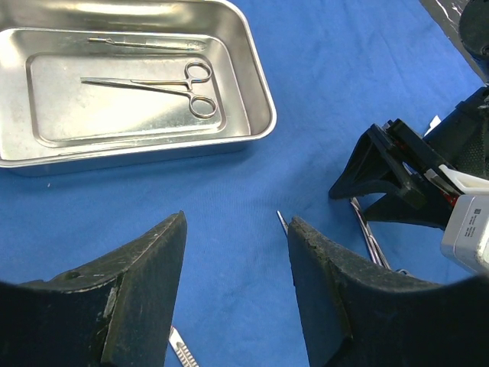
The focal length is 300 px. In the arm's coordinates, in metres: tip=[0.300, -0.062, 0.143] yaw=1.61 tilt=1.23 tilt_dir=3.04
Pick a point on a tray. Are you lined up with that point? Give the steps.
Tray: at (63, 124)
Where the gripper would land if it went straight down: (186, 251)
Error right in the picture ~ -0.114 m
Error up in the picture ~ 0.104 m
Picture right, in the arm's axes = (cos(yaw), sin(yaw)) = (cos(1.61), sin(1.61)) = (-0.039, 0.999)
Picture up, in the arm's axes = (-sin(yaw), cos(yaw)) = (-0.999, -0.039)
Move = error right * picture right + error up * picture up = -0.114 * (-0.039, 0.999) + 0.104 * (-0.999, -0.039) = (-0.099, -0.118) m
Goal = tip + move = (0.300, -0.062) + (-0.099, -0.118) = (0.201, -0.180) m
Distance to move = sqrt((-0.099)**2 + (-0.118)**2) = 0.154 m
Lined up (within 0.02 m)? 0.154 >= 0.02, so no
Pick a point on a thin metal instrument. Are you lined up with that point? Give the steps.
Thin metal instrument: at (177, 343)
Where the gripper would land if it went straight down: (186, 251)
Error right in the picture ~ -0.003 m
Error up in the picture ~ -0.072 m
Picture right, in the arm's axes = (cos(yaw), sin(yaw)) = (cos(1.61), sin(1.61)) = (-0.039, 0.999)
Picture up, in the arm's axes = (-sin(yaw), cos(yaw)) = (-0.999, -0.039)
Move = error right * picture right + error up * picture up = -0.003 * (-0.039, 0.999) + (-0.072) * (-0.999, -0.039) = (0.072, 0.000) m
Goal = tip + move = (0.300, -0.062) + (0.072, 0.000) = (0.372, -0.062) m
Distance to move = sqrt(0.072**2 + 0.000**2) = 0.072 m
Lined up (within 0.02 m)? 0.072 >= 0.02, so no
